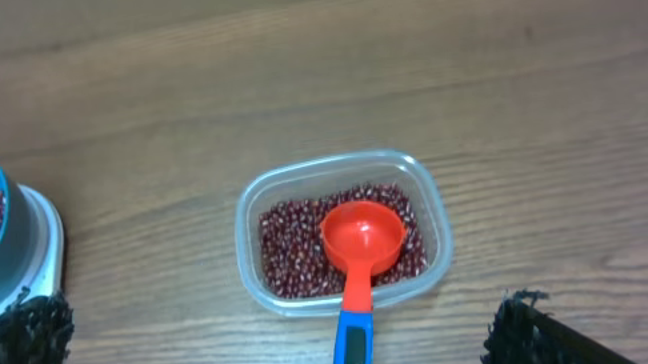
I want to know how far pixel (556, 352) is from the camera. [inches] 3 in from the camera.
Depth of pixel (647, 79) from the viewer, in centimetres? Its depth is about 47 cm.
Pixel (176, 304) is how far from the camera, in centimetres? The camera is 38 cm from pixel (176, 304).
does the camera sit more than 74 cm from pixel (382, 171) no
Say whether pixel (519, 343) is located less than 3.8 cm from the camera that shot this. no
